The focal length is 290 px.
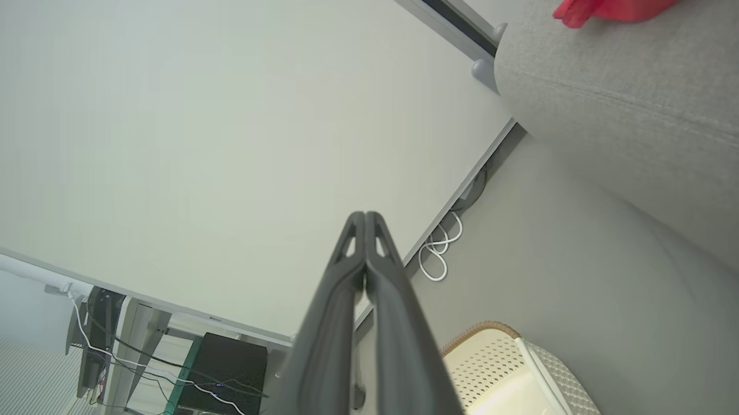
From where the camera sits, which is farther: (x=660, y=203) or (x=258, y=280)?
(x=258, y=280)

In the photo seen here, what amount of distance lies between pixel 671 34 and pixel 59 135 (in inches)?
36.62

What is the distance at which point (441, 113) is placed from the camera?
652 millimetres

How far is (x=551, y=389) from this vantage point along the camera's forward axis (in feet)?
0.999

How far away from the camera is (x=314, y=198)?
71.1cm

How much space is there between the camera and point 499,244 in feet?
2.162

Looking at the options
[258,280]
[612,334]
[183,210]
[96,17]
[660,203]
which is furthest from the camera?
[258,280]

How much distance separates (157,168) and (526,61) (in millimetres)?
726

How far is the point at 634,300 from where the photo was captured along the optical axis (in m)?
0.395

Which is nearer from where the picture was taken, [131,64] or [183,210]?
[131,64]

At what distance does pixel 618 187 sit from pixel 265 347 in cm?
209.8

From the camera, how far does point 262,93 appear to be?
0.583 meters

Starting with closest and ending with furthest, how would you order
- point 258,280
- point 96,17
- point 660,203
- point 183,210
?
point 660,203, point 96,17, point 183,210, point 258,280

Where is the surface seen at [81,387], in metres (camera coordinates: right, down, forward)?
(-1.009, 0.646, 0.926)

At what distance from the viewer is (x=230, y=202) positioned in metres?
0.686

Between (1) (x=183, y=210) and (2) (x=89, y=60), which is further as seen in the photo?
(1) (x=183, y=210)

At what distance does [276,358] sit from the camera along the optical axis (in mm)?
1707

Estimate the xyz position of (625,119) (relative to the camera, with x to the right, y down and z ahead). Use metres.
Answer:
(0.184, -0.061, 0.193)

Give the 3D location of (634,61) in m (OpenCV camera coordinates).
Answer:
(0.181, -0.097, 0.181)

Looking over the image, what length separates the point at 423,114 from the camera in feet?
2.125

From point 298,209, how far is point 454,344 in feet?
1.525

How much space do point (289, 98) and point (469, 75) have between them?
1.302ft

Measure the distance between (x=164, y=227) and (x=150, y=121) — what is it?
10.42 inches
